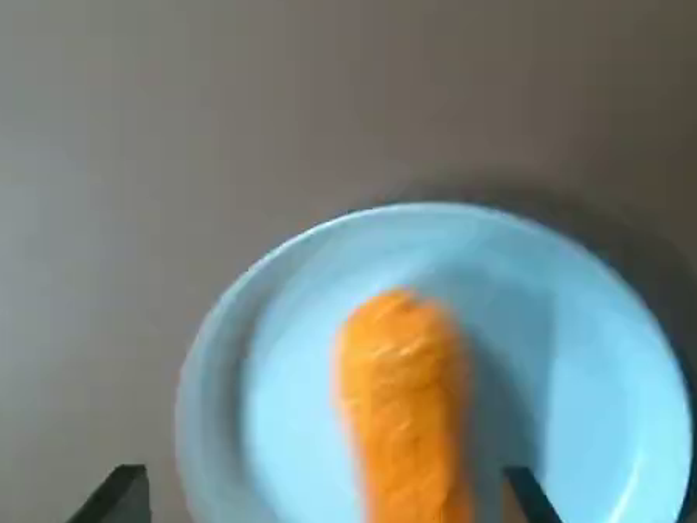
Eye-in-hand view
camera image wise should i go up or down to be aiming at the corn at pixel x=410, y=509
As shown by the wrist cam, the gripper reaches the corn in aim by moving down.
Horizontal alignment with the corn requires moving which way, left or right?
Measured against the claw, the corn lies right.
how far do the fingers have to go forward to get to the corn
The approach depth from the fingertips to the corn is about 0.049 metres.
